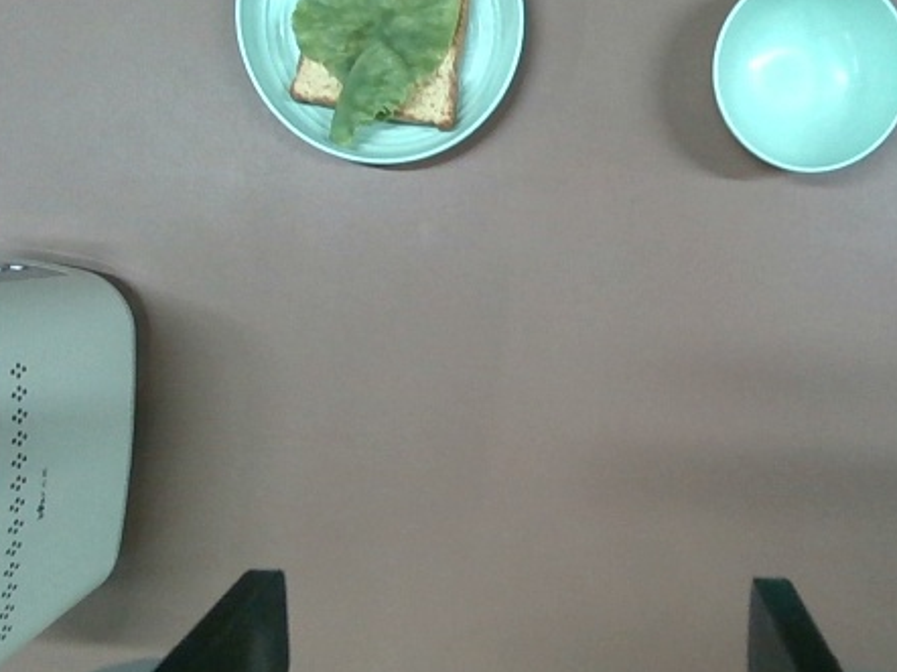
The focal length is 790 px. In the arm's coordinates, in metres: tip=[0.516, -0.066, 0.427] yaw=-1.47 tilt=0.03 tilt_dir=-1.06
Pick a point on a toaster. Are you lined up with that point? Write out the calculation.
Toaster: at (23, 344)
Spot straight below the gripper: (541, 362)
Offset right in the picture ~ -0.295 m
Offset up in the picture ~ 0.034 m
Picture right, in the arm's axes = (cos(yaw), sin(yaw)) = (cos(-1.47), sin(-1.47)) = (0.101, -0.995)
Picture up, in the arm's axes = (-sin(yaw), cos(yaw)) = (0.995, 0.101)
Move = offset right * picture right + offset up * picture up = -0.295 * (0.101, -0.995) + 0.034 * (0.995, 0.101) = (0.004, 0.297) m
New position = tip + move = (0.516, -0.066) + (0.004, 0.297) = (0.520, 0.231) m
Distance to move = sqrt(0.004**2 + 0.297**2) = 0.297 m
Lined up (within 0.02 m)? 0.297 >= 0.02, so no
